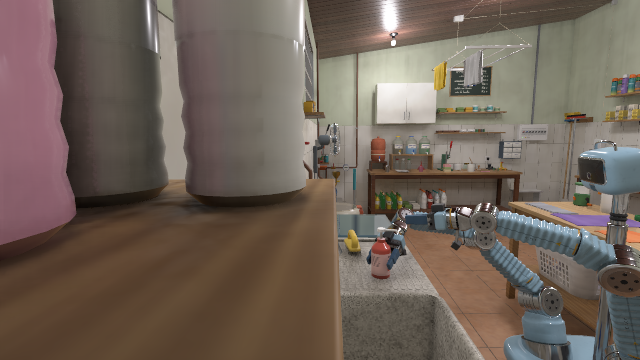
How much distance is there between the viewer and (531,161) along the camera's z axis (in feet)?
16.50

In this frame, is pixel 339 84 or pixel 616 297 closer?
pixel 616 297

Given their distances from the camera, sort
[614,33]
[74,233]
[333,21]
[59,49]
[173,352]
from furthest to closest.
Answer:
[614,33], [333,21], [59,49], [74,233], [173,352]

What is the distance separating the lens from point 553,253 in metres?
2.28

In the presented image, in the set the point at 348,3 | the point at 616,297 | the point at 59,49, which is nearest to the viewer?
the point at 59,49

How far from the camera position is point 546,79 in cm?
485.8

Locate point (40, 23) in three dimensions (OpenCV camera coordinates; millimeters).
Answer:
(-102, -57, 118)

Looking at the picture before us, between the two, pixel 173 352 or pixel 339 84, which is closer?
pixel 173 352

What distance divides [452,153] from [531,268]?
2.74m

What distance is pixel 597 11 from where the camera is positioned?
4.34 meters

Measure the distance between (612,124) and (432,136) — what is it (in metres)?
2.17

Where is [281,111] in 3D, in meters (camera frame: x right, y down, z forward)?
(-0.022, -0.040, 0.188)

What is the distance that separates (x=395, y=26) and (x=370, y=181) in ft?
7.31

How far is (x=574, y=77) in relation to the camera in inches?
187.16

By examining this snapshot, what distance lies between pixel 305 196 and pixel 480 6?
13.985 feet

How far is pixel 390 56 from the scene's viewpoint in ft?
16.08

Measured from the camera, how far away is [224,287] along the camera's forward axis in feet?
0.29

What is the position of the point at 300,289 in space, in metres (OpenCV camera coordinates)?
(-0.005, 0.030, 0.088)

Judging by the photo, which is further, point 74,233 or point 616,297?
point 616,297

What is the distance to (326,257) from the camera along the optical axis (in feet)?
0.36

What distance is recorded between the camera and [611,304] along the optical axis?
81.3 centimetres

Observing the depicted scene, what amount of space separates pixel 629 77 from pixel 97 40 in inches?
205.20

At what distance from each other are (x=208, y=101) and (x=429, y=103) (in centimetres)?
497.3
